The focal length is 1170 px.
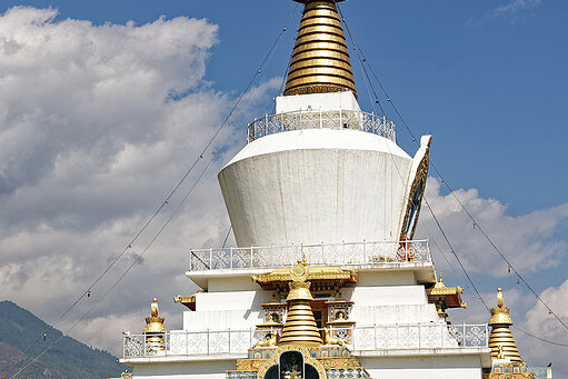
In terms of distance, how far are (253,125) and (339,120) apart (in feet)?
12.1

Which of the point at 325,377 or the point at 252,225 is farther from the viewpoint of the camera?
the point at 252,225

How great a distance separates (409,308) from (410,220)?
5859mm

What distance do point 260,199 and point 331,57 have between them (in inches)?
311

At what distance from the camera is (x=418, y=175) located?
49.5 m

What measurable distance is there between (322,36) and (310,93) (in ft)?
9.69

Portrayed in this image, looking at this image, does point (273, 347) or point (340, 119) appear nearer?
point (273, 347)

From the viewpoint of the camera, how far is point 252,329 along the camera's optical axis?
148ft

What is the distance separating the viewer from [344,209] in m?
47.0

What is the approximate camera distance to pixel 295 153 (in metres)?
47.0

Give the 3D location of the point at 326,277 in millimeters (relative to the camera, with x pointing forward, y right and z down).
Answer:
(44950, 1628, 3379)

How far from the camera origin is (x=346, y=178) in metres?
46.9

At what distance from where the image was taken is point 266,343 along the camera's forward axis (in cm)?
4198

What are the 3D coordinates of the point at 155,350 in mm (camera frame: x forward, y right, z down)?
(45434, -5043, 6296)

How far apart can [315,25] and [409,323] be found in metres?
15.4

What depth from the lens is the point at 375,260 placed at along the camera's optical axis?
4623cm

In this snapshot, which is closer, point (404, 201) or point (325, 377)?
point (325, 377)

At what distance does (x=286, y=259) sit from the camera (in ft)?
153

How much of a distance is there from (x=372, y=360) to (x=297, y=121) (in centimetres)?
1181

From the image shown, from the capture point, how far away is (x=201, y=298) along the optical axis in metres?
46.7

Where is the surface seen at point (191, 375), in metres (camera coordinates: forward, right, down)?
(43.42, -3.45, 6.94)
